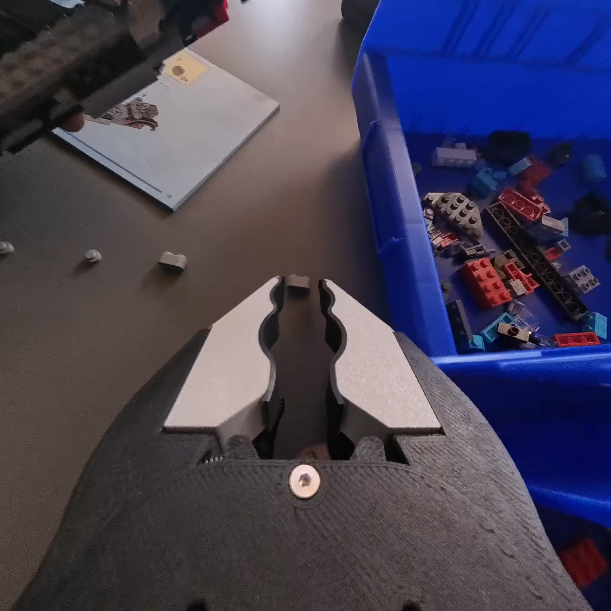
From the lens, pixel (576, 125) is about 0.220 m away.
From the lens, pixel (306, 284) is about 0.161 m away.
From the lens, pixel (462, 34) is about 0.159 m away.
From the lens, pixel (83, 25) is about 0.097 m away.
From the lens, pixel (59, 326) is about 0.144 m away.
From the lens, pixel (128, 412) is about 0.066 m away.
